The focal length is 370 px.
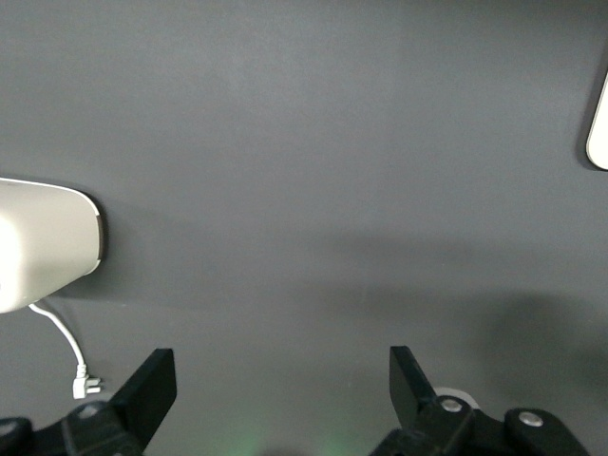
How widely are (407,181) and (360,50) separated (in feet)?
0.602

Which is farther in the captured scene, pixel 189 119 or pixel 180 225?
pixel 180 225

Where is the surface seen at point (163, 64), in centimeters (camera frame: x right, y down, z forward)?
(-19.2, -22.6, 49.1)

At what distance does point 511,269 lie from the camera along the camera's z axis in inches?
21.15

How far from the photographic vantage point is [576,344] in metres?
0.561

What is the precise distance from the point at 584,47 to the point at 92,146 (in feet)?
2.195

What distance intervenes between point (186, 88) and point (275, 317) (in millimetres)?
356

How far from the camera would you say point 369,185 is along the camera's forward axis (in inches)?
20.38

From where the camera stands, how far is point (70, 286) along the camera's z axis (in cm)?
58.0

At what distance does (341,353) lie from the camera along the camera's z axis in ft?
1.924

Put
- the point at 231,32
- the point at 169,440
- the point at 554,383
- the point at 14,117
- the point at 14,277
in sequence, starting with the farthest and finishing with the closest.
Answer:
the point at 169,440
the point at 554,383
the point at 14,117
the point at 231,32
the point at 14,277

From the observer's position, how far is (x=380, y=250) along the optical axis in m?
0.540

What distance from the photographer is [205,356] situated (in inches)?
23.66

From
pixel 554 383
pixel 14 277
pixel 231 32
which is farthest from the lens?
pixel 554 383

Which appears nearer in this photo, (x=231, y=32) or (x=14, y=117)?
(x=231, y=32)

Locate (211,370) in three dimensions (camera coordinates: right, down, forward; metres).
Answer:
(-0.158, 0.228, 0.607)

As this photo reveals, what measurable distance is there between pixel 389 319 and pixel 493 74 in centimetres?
37.1

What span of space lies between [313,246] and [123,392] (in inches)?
17.06

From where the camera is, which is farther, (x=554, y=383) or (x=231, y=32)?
(x=554, y=383)

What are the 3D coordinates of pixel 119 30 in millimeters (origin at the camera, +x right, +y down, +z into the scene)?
(-249, -267, 483)

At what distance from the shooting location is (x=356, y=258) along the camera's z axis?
546 mm

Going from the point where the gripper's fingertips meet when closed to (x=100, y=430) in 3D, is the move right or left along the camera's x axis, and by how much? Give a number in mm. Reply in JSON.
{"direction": "left", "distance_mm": 45}

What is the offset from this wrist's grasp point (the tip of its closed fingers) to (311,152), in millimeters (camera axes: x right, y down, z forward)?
(16, -172, 346)

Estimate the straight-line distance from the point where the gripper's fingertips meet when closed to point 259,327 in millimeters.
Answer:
432

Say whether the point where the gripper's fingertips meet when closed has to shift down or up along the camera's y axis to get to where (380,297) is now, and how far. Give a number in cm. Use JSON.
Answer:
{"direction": "down", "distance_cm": 3.8}

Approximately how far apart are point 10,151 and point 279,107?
1.306 ft

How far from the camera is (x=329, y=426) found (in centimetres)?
62.2
